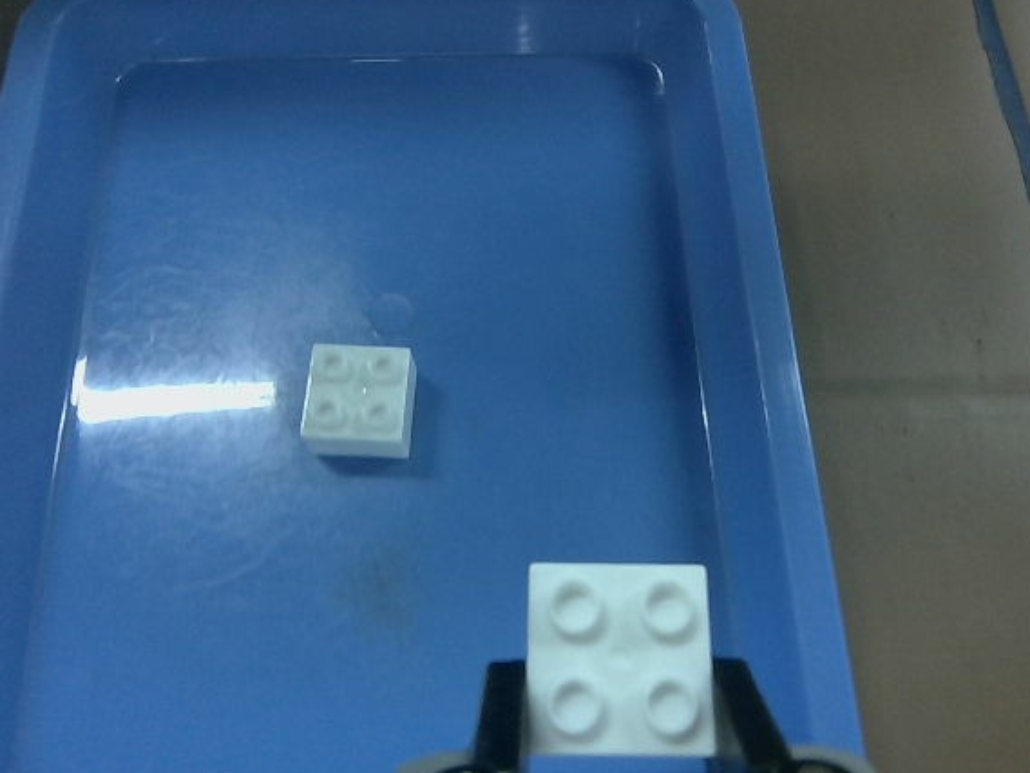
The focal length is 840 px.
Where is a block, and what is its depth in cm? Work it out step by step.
Position in the image: (616, 634)
Edges: (620, 565), (620, 753)
Size in pixels = 753 - 565 = 188 px
Physical size ~ 3.2 cm
Distance = focal length * physical size / size in pixels = 840 * 3.2 / 188 = 14.3 cm
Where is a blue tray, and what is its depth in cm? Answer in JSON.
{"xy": [496, 174], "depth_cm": 32.2}
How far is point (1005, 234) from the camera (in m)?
0.324
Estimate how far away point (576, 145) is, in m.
0.328
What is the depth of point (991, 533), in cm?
28.3
